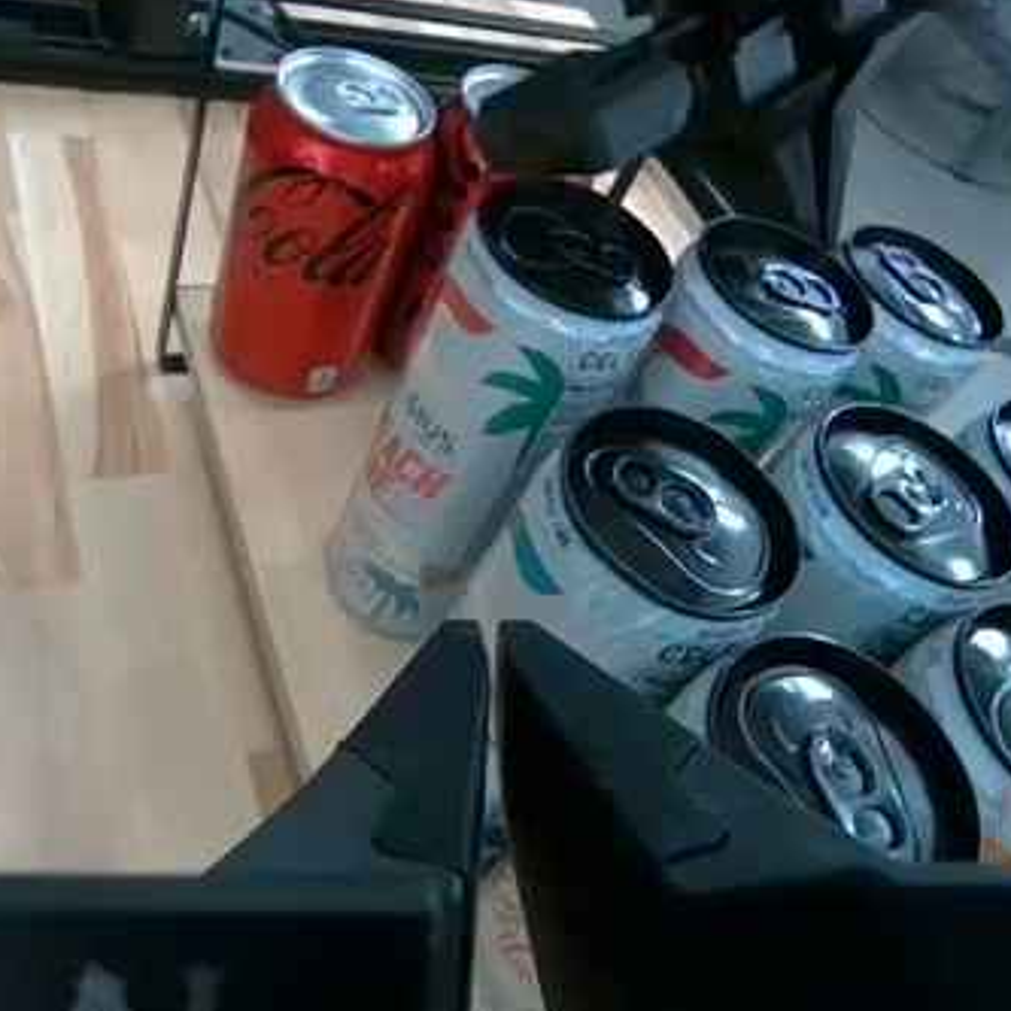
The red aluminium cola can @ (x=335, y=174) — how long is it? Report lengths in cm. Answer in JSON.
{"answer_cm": 12.3}
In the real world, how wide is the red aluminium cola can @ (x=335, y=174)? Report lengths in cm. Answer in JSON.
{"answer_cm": 5.7}
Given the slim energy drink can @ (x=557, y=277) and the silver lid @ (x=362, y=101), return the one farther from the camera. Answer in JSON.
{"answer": "silver lid"}
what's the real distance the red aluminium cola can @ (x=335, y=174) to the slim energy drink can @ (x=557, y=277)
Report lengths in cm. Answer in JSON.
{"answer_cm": 10.0}
